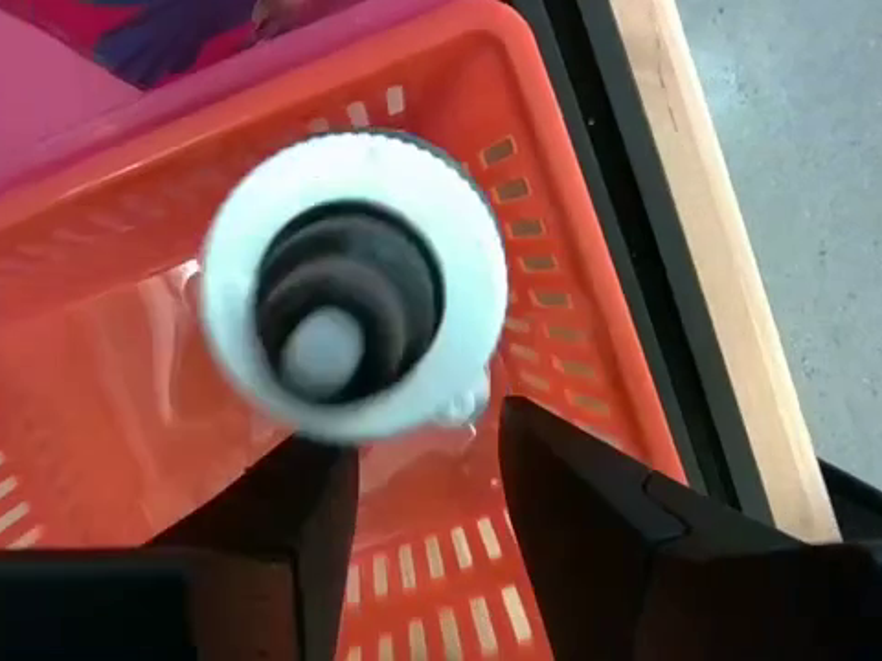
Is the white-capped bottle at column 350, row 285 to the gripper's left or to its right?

Left

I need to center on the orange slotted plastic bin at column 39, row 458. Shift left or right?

Left

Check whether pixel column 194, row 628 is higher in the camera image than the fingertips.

No

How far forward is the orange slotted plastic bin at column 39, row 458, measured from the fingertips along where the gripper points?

1.4 in

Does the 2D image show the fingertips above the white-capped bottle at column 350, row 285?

No

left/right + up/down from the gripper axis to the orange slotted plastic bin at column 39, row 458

3.9 in to the left, 1.2 in down

